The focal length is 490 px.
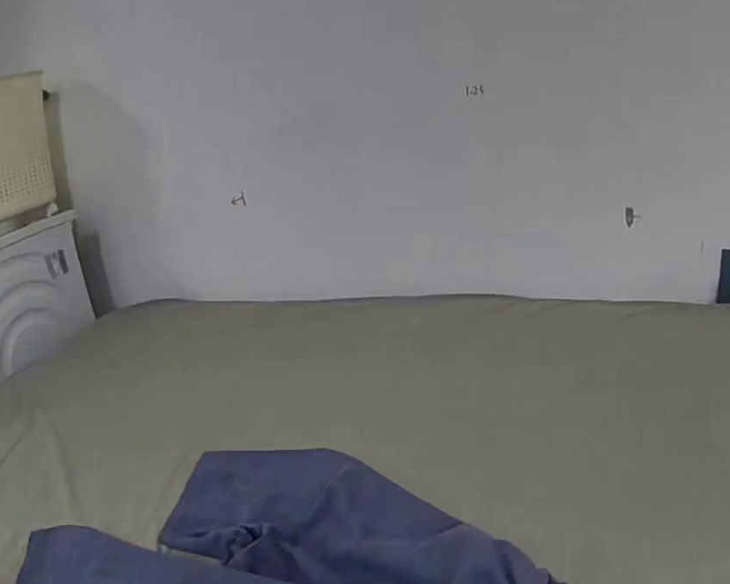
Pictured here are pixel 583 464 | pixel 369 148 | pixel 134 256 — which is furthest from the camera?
pixel 134 256

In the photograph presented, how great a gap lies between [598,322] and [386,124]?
0.655m

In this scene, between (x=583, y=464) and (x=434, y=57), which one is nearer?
(x=583, y=464)

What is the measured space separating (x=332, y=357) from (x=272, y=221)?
58.3 cm

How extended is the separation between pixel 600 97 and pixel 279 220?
827 millimetres

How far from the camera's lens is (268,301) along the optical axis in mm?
1396

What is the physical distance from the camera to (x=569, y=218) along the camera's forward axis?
3.388 feet

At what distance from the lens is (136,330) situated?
122.3 centimetres

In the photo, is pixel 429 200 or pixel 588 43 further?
pixel 429 200

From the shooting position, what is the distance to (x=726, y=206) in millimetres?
879

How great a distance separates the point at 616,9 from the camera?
2.837 feet

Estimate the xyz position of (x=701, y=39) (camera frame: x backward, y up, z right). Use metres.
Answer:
(-0.806, 0.584, 0.647)

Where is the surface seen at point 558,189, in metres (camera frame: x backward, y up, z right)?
(-1.026, 0.238, 0.410)

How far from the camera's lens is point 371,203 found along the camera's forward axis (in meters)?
1.202

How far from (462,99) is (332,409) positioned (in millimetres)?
742

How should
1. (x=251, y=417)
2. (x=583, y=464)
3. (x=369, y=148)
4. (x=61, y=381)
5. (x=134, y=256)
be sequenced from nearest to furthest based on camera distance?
(x=583, y=464), (x=251, y=417), (x=61, y=381), (x=369, y=148), (x=134, y=256)

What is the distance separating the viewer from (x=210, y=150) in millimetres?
1336

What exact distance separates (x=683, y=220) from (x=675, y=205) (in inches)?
1.50

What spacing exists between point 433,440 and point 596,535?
0.776ft

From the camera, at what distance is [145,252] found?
5.034ft

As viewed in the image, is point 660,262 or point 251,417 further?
point 660,262

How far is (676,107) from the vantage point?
0.874 m

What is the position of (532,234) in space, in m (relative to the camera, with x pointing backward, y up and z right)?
(-1.075, 0.139, 0.369)
